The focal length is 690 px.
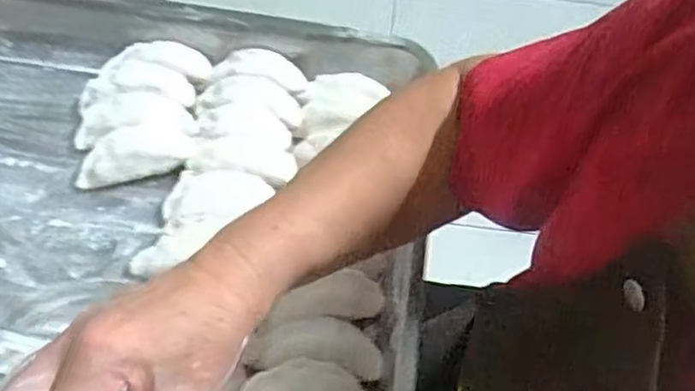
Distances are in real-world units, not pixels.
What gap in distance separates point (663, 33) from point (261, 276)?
21.1 cm

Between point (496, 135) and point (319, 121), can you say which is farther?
point (319, 121)

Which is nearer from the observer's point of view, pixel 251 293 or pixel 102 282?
pixel 251 293

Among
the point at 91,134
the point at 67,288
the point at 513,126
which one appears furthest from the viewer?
the point at 91,134

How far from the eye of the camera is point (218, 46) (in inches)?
24.39

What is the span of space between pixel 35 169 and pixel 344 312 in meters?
0.282

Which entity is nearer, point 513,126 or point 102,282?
point 513,126

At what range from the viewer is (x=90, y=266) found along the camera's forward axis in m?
0.525

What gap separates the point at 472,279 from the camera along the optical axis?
0.620 meters

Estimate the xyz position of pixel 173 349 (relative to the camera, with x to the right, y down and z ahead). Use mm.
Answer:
(-78, 69, 308)

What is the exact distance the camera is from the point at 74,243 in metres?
0.533

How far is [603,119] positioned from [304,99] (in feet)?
1.138

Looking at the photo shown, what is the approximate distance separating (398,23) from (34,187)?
3.932 ft

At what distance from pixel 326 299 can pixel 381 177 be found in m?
0.151

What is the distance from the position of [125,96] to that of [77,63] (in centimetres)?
9.2

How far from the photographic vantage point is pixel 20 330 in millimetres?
494

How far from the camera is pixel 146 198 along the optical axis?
55.5cm

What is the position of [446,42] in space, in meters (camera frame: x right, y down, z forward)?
(0.242, -0.373, 1.679)

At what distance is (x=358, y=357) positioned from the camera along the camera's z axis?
477 millimetres

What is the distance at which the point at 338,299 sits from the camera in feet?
1.647

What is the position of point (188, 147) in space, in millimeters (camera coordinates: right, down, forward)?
(-128, -38, 555)

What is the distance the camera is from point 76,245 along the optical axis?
532 mm

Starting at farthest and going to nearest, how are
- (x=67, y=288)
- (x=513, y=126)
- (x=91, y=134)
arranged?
(x=91, y=134), (x=67, y=288), (x=513, y=126)
